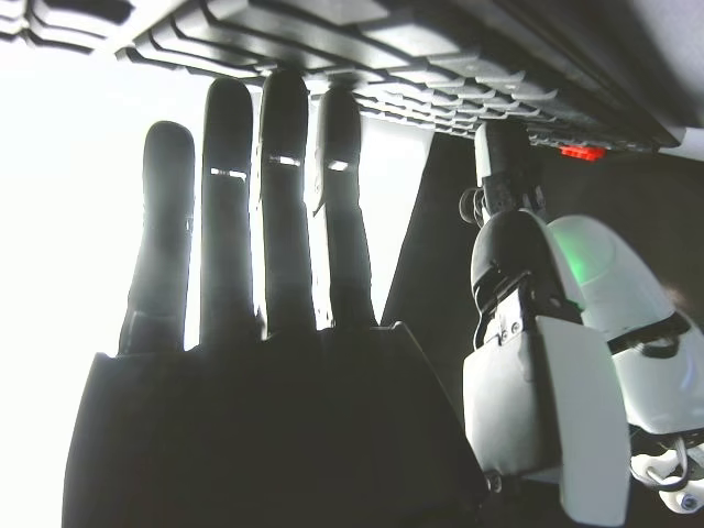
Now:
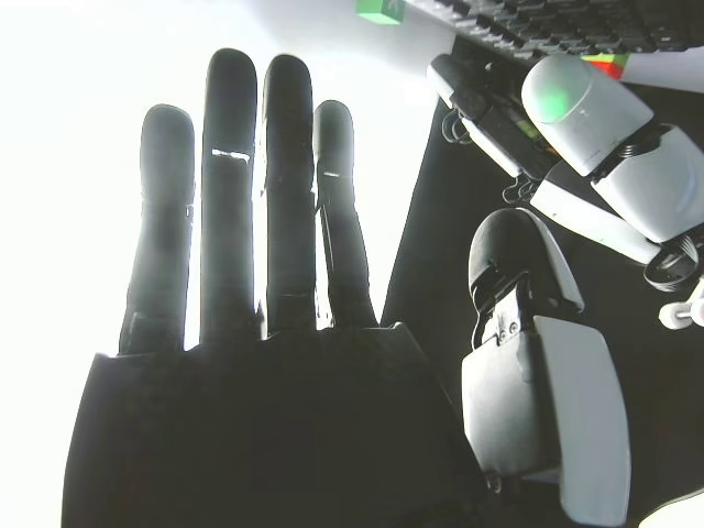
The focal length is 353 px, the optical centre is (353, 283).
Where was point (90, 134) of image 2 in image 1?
[69, 220]
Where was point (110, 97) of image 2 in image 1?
[88, 185]
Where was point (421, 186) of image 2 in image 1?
[409, 248]
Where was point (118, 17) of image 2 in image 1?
[96, 113]
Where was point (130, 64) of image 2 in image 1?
[108, 155]
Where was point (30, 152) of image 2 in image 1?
[10, 239]
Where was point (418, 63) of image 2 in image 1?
[403, 133]
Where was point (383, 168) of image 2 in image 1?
[367, 234]
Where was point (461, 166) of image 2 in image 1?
[450, 228]
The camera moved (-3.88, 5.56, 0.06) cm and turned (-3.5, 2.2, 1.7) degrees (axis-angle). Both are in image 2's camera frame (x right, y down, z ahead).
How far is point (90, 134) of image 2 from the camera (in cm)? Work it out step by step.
Same point in image 1: (69, 220)
Lens distortion: too large to triangulate
Estimated depth ≈ 26.0 cm
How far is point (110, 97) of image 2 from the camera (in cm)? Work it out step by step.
Same point in image 1: (88, 185)
Lens distortion: too large to triangulate
Estimated depth ≈ 25.9 cm
